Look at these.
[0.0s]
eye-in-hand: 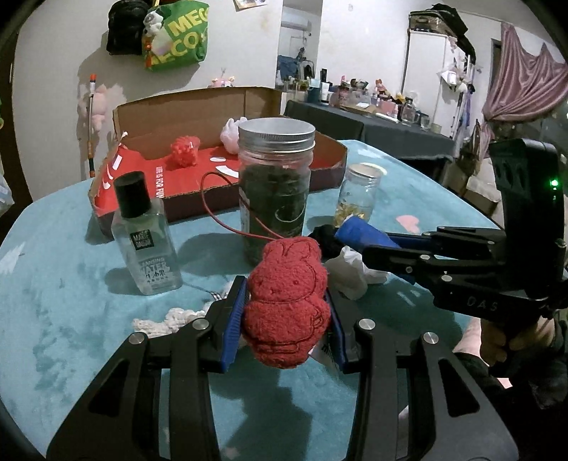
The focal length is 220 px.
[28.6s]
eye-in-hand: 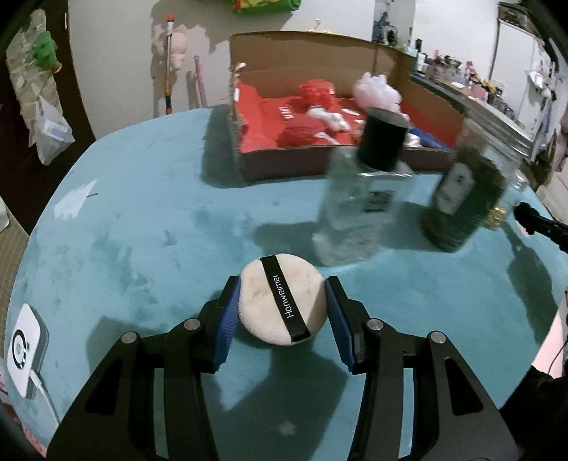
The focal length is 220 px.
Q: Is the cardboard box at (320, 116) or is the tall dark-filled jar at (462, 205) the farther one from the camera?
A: the cardboard box
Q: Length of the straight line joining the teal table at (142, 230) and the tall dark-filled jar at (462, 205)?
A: 10.6 inches
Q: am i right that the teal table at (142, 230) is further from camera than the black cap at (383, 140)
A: yes
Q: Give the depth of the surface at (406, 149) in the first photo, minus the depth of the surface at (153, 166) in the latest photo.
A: 31.8 inches
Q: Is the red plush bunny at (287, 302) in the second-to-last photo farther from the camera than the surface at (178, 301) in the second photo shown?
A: no
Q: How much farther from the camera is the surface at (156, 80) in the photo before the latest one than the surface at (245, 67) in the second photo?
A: 20.1 inches
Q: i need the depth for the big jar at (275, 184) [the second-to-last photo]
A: 5.9 inches
